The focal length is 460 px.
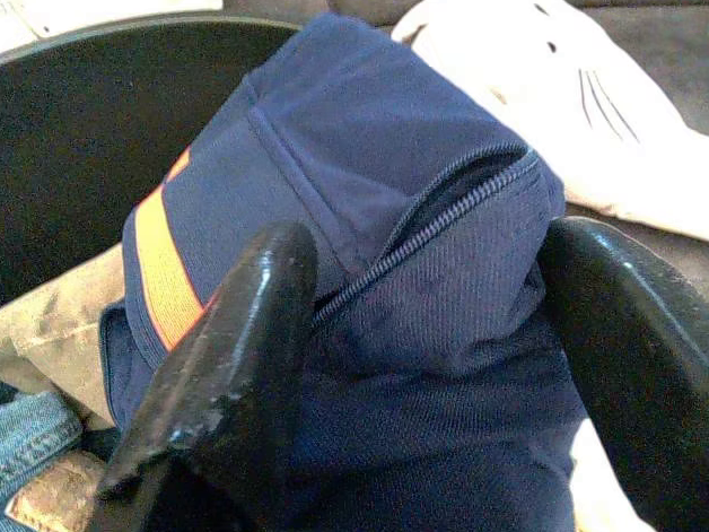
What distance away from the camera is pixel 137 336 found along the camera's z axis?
0.141m

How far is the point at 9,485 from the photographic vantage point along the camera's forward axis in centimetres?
16.6

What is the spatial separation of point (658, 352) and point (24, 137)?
29.0cm

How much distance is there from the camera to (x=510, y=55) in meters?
0.430

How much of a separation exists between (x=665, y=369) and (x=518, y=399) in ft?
0.114

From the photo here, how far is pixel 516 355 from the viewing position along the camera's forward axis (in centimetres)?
9.4

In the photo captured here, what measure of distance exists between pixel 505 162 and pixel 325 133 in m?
0.068

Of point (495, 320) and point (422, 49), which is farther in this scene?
point (422, 49)

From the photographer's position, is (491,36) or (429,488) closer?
(429,488)

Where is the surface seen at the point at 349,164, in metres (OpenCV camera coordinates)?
(-0.001, -0.030, 0.131)

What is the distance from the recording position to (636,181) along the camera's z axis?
421mm

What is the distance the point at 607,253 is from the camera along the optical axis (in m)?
0.077

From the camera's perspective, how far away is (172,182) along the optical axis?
0.544ft

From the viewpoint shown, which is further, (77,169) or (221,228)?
(77,169)

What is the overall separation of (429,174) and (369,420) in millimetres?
59

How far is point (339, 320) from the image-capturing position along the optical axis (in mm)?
91

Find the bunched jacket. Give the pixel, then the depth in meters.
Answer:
[423, 278], 0.085 meters

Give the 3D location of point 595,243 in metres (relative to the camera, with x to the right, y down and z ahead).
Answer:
(0.043, -0.004, 0.081)
